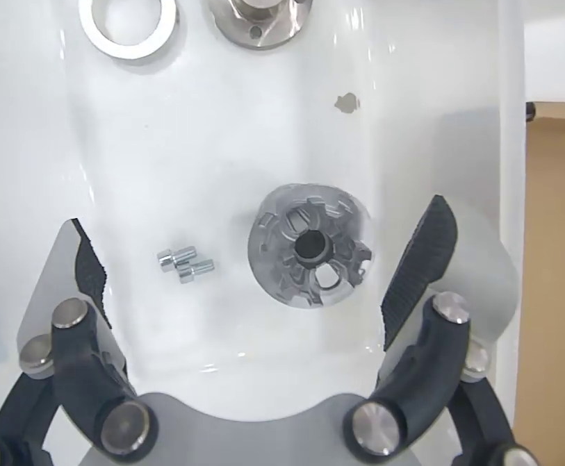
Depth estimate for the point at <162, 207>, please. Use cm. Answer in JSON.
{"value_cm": 20.7}
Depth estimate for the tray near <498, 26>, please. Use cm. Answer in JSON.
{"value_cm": 10.0}
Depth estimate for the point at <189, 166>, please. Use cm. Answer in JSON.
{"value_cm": 20.2}
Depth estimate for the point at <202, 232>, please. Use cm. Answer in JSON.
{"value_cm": 21.4}
